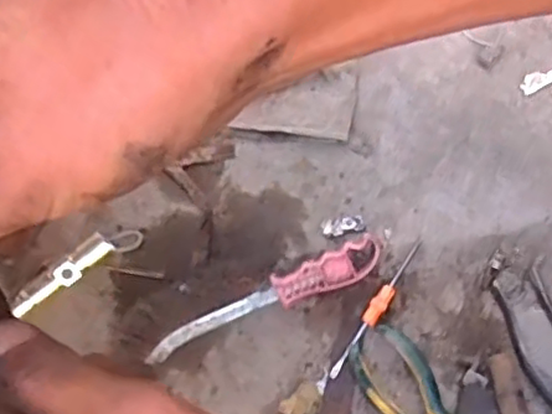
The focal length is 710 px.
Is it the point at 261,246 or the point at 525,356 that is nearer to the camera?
the point at 525,356

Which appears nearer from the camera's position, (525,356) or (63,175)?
(63,175)

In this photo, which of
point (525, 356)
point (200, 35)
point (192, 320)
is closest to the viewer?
point (200, 35)

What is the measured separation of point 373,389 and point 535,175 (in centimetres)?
23.7

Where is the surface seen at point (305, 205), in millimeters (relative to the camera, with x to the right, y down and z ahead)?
(28, -1, 640)

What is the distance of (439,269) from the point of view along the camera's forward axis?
0.601 m

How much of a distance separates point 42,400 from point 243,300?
0.384 m

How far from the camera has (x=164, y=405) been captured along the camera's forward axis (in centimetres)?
21.7

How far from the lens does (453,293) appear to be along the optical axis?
0.586 metres

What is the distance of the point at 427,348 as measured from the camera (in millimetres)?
571

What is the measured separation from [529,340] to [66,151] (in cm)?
46.4

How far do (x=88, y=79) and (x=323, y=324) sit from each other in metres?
0.445

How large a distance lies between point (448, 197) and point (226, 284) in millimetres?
205

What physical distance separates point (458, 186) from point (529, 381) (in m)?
0.180

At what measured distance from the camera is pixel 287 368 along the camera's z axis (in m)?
0.597

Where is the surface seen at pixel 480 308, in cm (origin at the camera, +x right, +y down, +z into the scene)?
(17.2, 8.5, 57.7)

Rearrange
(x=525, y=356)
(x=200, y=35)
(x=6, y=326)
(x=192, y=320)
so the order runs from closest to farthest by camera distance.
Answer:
1. (x=200, y=35)
2. (x=6, y=326)
3. (x=525, y=356)
4. (x=192, y=320)

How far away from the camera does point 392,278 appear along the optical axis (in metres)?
0.605

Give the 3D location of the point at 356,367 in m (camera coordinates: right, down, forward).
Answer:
(0.065, 0.130, 0.564)

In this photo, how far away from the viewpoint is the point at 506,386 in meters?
0.531

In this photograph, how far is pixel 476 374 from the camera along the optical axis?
21.70 inches

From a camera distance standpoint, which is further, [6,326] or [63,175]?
[6,326]

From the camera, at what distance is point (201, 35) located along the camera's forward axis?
0.189 meters
